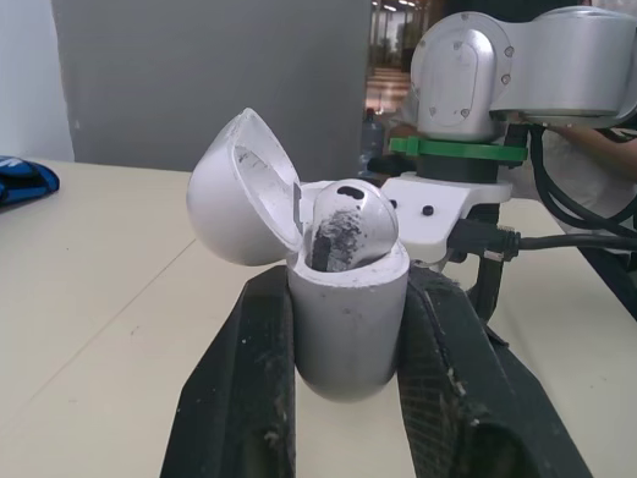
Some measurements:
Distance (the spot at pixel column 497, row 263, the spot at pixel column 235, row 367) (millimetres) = 225
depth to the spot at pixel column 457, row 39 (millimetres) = 253
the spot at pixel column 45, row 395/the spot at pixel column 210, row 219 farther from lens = spot at pixel column 45, row 395
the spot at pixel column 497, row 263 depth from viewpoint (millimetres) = 261
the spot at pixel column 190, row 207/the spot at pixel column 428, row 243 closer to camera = spot at pixel column 190, row 207
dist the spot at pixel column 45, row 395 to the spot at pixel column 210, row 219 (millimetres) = 246
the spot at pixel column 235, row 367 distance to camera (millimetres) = 63
